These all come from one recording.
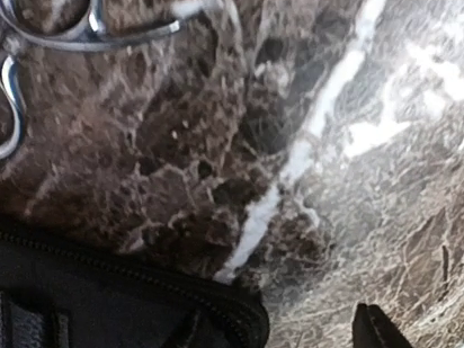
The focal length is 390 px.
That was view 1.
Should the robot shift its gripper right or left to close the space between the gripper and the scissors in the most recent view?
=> left
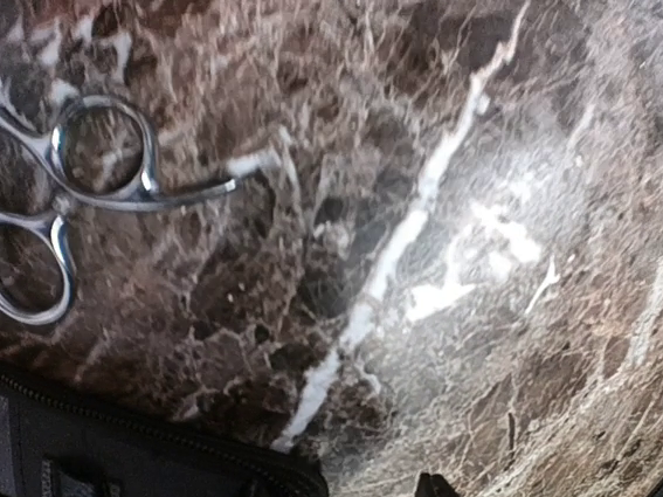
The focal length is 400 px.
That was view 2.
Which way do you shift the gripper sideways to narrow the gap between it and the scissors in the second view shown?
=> left
